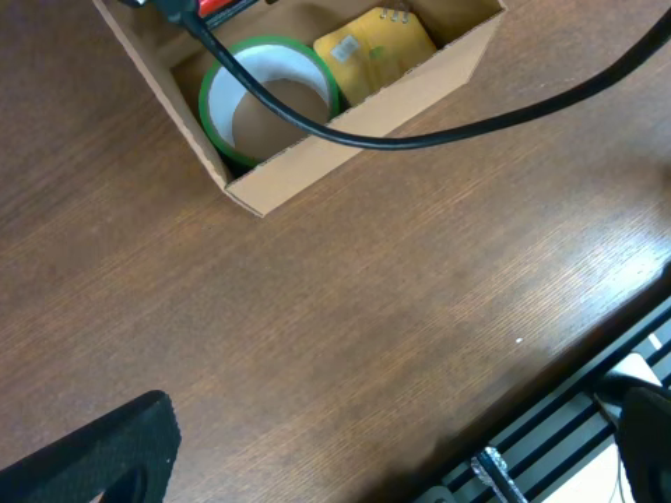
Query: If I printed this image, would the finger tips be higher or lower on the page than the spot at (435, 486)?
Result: In the image, the finger tips appear higher than the spot at (435, 486).
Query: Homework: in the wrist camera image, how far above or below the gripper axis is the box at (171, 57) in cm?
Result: Move 5.5 cm up.
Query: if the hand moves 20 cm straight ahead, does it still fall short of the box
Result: yes
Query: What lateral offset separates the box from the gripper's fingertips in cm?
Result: For the box: 17.1 cm left.
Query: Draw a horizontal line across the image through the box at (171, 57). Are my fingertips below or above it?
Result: The fingertips appear below the box at (171, 57) in the image.
